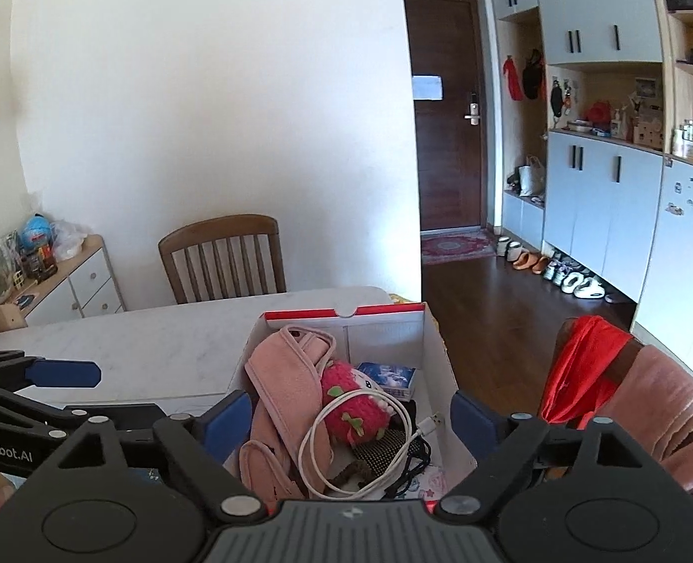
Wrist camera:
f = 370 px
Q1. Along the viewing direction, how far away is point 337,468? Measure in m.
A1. 0.353 m.

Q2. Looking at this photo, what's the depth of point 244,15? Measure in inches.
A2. 40.8 in.

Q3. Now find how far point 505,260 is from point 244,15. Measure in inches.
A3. 89.4 in.

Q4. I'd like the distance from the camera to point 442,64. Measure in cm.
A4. 255.6 cm.

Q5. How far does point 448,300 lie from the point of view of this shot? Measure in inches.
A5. 83.0 in.

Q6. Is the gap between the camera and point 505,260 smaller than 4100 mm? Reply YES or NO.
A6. YES.

